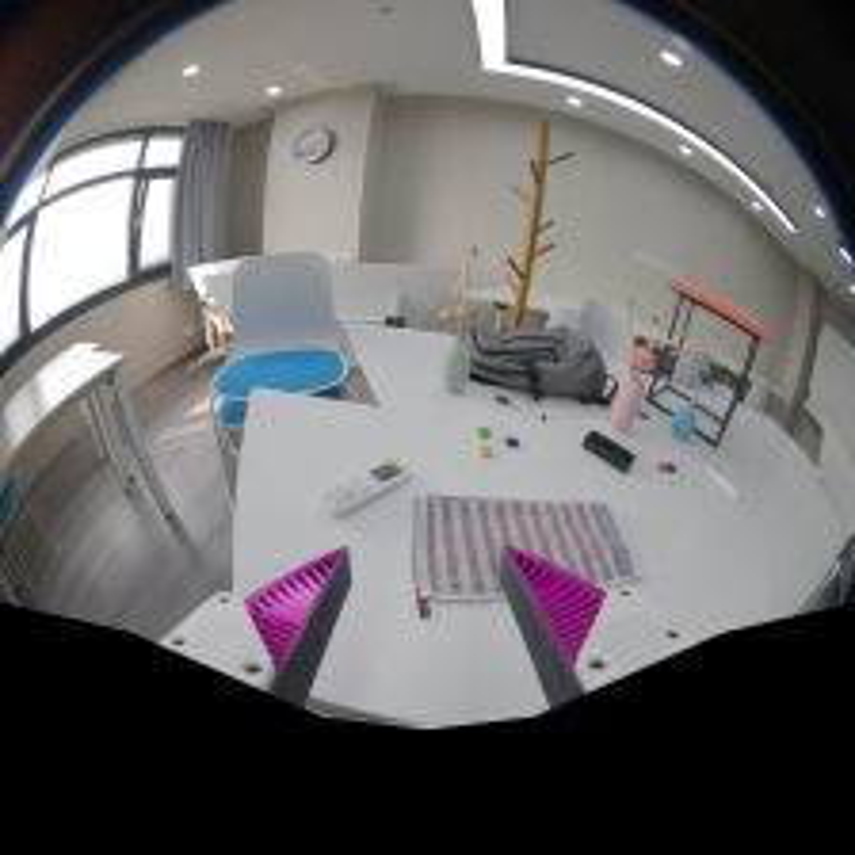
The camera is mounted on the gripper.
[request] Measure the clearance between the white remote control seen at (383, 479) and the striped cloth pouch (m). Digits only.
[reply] 0.04
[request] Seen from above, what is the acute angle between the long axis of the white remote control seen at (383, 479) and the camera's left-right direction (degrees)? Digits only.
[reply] 50
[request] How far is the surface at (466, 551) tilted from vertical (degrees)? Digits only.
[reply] 88
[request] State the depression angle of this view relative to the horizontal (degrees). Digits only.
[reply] 33
